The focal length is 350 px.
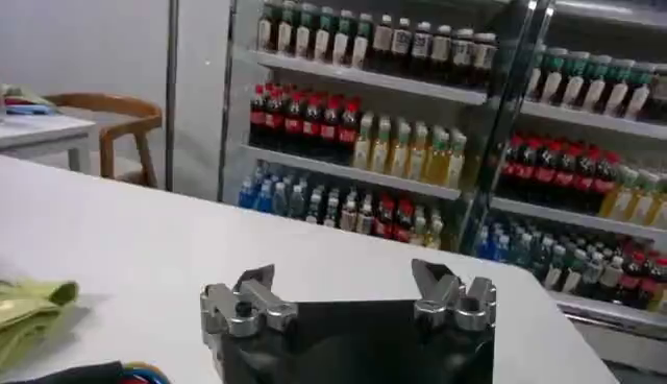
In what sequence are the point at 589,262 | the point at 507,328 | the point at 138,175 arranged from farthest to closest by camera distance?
the point at 138,175, the point at 589,262, the point at 507,328

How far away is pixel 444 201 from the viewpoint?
4.834 feet

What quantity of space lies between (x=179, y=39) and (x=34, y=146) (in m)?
1.198

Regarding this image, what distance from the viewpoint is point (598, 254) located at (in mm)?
1357

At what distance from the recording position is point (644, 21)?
3.641 ft

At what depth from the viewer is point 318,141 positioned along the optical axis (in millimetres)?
1371

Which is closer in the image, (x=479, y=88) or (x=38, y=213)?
(x=38, y=213)

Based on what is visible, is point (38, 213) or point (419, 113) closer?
point (38, 213)

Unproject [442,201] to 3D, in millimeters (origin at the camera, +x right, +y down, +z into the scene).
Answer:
(456, 14, 1501)

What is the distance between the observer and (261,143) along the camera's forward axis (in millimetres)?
1398

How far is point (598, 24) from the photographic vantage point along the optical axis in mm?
1184

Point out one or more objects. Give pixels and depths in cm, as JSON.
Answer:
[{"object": "shirt", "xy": [26, 307], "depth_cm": 30.9}]

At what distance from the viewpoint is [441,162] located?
1.320 m

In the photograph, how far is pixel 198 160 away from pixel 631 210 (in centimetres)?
210.2

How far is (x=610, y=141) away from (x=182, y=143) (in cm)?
218.6

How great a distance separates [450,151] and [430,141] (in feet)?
0.280

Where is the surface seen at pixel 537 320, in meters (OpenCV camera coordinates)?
(0.280, 0.171, 0.479)

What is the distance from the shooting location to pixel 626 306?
1.351m
